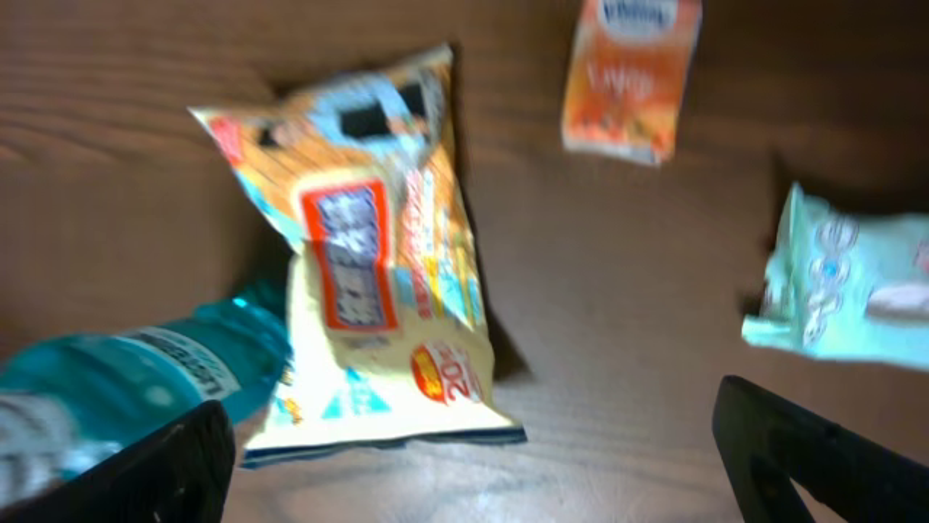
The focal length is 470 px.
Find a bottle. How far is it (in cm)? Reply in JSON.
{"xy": [95, 387], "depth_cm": 16.3}
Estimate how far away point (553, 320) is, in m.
0.258
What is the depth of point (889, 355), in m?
0.206
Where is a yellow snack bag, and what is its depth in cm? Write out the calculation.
Position in the image: (340, 154)
Opposite edges: (314, 88), (383, 444)
Apparent size = √((383 - 314)² + (444 - 88)²) = 363 px
Physical size ≈ 17.5 cm
Depth = focal length · physical size / apparent size = 470 · 17.5 / 363 = 22.7 cm
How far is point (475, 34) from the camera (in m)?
0.256
